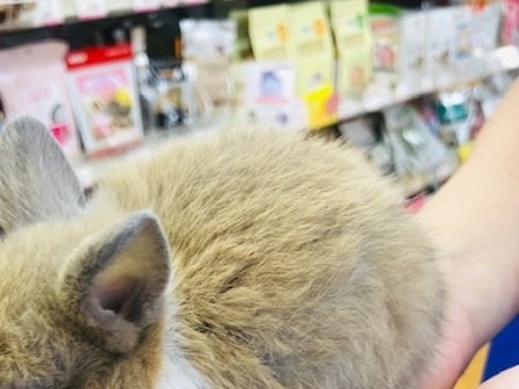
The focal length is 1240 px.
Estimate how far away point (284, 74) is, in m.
2.031
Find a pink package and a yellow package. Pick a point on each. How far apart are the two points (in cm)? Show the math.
Pink package: at (36, 87), depth ≈ 180.1 cm
Yellow package: at (313, 60), depth ≈ 216.4 cm
Difference in the image plane ≈ 45.8 cm
Depth difference = 216.4 - 180.1 = 36.3 cm
Distance = √(difference in the image plane² + depth difference²) = √(45.8² + 36.3²) = 58.4 cm
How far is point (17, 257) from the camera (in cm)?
107.3
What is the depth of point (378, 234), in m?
1.082
